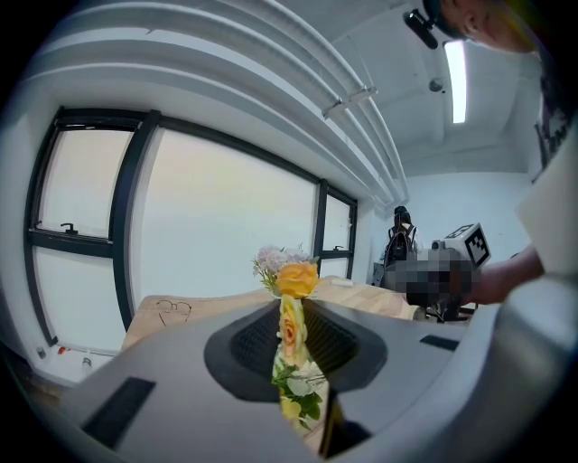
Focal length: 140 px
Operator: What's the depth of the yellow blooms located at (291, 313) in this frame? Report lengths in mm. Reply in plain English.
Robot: The yellow blooms located at (291, 313) appears at a camera distance of 100mm.
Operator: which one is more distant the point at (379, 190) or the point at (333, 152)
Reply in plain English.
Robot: Of the point at (379, 190) and the point at (333, 152), the one sitting further away is the point at (379, 190).
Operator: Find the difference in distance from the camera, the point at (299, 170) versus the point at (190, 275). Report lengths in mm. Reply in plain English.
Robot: Subtracting the depth of the point at (190, 275) from that of the point at (299, 170) gives 488mm.
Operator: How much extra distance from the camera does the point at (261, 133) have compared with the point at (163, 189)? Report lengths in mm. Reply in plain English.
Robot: From the camera, the point at (261, 133) is more distant than the point at (163, 189) by 160mm.
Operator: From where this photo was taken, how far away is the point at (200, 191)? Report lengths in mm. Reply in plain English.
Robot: Measured from the camera, the point at (200, 191) is 792mm away.
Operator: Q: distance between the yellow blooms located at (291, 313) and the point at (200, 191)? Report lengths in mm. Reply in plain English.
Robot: Between the yellow blooms located at (291, 313) and the point at (200, 191), the distance is 971mm.
